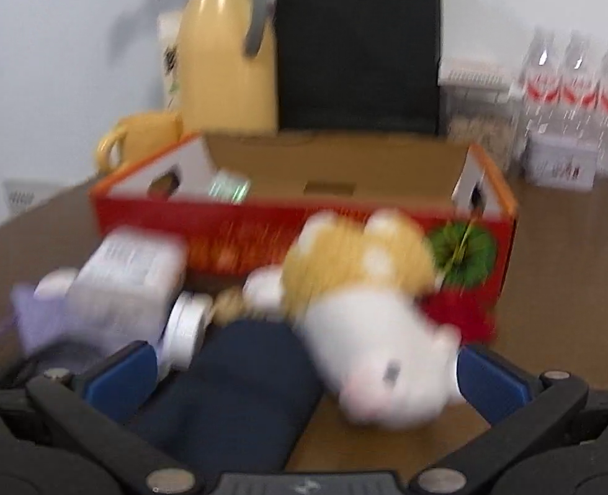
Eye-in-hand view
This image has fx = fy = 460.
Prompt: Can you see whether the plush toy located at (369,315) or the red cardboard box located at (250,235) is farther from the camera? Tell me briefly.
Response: It would be the red cardboard box.

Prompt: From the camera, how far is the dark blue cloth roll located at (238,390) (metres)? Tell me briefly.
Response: Close to 0.215 m.

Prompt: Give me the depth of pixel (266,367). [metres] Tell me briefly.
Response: Pixel (266,367) sits about 0.230 m away.

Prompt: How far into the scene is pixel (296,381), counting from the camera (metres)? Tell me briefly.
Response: Close to 0.224 m.

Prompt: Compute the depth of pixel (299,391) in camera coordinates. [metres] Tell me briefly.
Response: Depth: 0.220 m.

